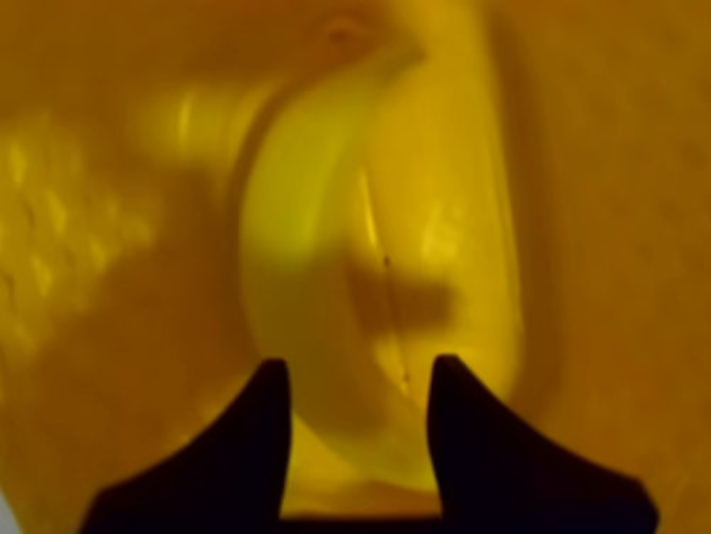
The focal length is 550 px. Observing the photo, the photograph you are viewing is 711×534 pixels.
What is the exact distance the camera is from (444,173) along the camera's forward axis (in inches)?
7.35

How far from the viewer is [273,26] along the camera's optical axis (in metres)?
0.17

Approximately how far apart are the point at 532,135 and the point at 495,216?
0.03 metres

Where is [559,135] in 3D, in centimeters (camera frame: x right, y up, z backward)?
(6.7, 4.3, -16.9)

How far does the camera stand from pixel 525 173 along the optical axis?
18.2 cm

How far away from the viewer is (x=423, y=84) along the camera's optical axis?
179 millimetres

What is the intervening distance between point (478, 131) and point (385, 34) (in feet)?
0.15

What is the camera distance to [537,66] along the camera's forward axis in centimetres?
16.5

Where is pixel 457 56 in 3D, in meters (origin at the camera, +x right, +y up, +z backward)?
(0.035, 0.072, -0.176)

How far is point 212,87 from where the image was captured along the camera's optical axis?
17.2 centimetres

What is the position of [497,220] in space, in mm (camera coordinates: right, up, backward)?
(50, 16, -191)

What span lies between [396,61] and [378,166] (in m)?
0.04

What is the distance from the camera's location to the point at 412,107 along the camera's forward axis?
0.590ft

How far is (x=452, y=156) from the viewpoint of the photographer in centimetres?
18.6

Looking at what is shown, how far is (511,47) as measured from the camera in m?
0.17
